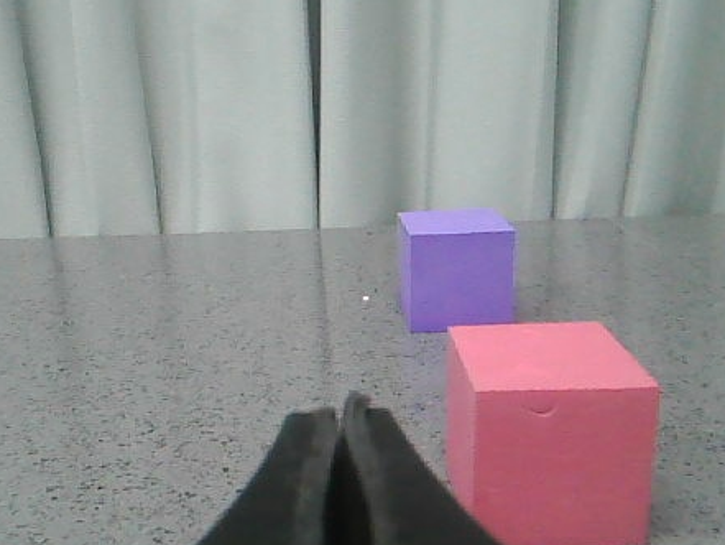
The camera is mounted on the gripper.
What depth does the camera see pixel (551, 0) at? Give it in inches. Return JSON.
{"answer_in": 26.7}
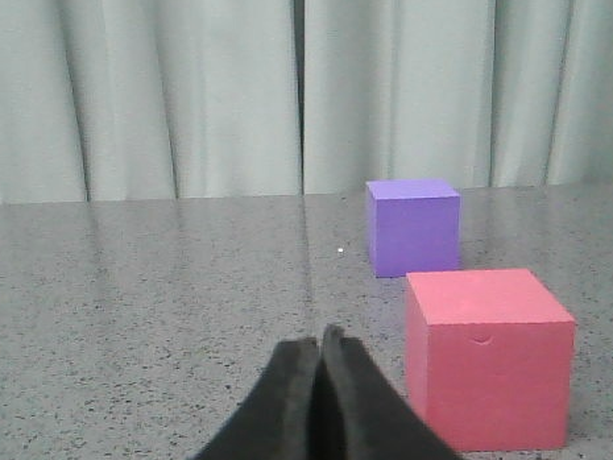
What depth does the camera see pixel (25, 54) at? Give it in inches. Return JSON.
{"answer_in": 26.4}
